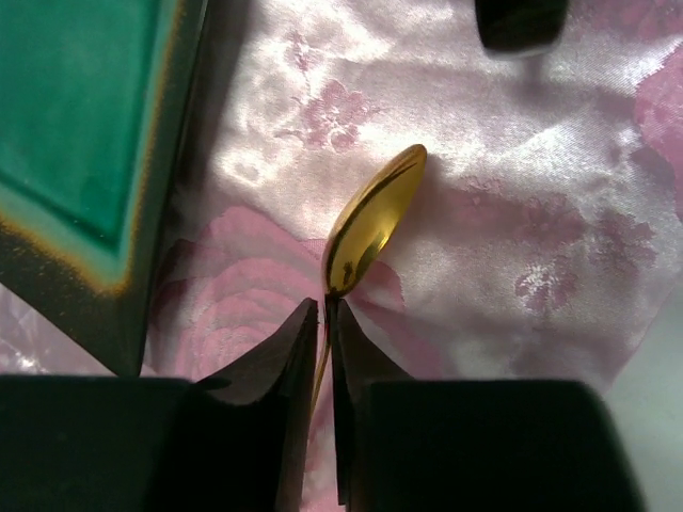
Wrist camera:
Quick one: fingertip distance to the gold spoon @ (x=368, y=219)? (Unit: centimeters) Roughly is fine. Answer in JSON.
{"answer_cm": 4}
